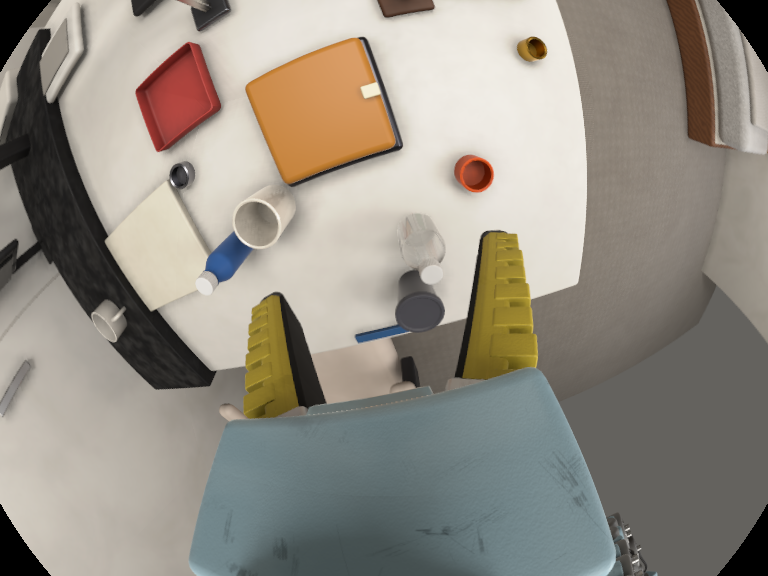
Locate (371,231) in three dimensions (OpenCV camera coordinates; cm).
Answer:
(-1.9, -8.6, 40.0)

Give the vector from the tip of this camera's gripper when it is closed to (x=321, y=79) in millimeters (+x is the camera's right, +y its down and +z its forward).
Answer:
(-69, -231, 86)

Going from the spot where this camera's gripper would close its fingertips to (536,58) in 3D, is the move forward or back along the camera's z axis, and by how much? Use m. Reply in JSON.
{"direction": "forward", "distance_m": 0.077}

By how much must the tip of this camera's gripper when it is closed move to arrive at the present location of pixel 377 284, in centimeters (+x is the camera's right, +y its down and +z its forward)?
(-1.1, -0.4, 31.7)

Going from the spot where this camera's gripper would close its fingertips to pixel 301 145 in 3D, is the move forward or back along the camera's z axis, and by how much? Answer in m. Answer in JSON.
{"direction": "forward", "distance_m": 0.132}

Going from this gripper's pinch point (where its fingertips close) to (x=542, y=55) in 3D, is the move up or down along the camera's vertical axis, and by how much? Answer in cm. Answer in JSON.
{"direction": "up", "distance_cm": 31.4}

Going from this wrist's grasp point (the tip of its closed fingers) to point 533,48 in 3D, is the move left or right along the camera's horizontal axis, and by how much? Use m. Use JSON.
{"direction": "right", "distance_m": 0.213}

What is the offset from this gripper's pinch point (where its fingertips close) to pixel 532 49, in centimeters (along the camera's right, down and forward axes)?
(21.1, -33.6, 8.3)

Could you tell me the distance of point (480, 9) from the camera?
197 mm

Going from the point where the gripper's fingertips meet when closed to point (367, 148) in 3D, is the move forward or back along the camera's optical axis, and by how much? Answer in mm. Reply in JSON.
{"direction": "forward", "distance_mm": 139}

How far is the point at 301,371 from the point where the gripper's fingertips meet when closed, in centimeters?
6.7

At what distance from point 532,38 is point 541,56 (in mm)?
29

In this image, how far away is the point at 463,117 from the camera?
11.78 inches

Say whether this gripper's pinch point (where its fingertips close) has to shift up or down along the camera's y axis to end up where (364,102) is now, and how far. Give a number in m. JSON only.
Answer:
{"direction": "up", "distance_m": 0.206}

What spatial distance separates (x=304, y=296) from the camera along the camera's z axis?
1.537 ft

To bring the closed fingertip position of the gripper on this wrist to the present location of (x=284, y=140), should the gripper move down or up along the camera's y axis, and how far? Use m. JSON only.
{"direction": "up", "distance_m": 0.173}

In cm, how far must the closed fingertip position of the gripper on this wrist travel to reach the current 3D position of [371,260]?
29.3

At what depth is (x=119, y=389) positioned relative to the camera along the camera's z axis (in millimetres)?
547

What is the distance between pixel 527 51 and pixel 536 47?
0.037 metres
